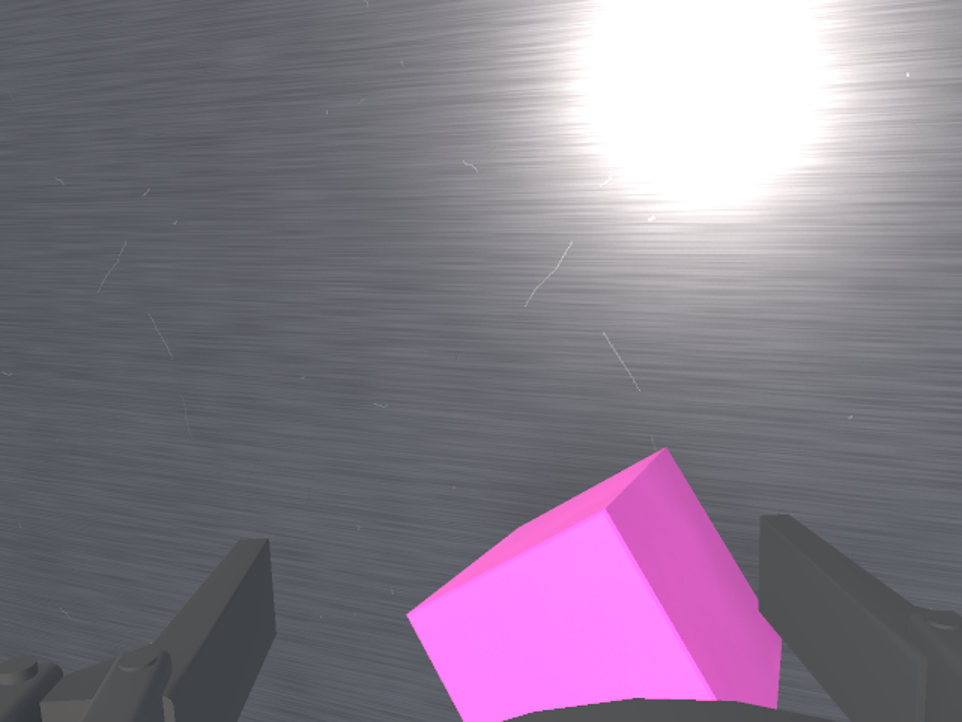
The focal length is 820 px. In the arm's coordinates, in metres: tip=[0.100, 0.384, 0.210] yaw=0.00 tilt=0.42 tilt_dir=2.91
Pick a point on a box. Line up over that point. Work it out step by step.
Box: at (603, 608)
Where the gripper would land: (654, 447)
Offset right in the image ~ 0.003 m
Offset up in the image ~ -0.025 m
Image right, in the arm's axes = (cos(yaw), sin(yaw)) = (cos(0.00), sin(0.00)) = (1.000, 0.000)
Image up, in the arm's axes = (-sin(yaw), cos(yaw)) = (0.000, 1.000)
Move = offset right * image right + offset up * image up = 0.003 * (1.000, 0.000) + (-0.025) * (0.000, 1.000) = (0.003, -0.025) m
New position = tip + move = (0.100, 0.384) + (0.003, -0.025) = (0.103, 0.359) m
Length of the move = sqrt(0.003**2 + (-0.025)**2) = 0.025 m
Lined up already (within 0.02 m)? 0.025 >= 0.02, so no
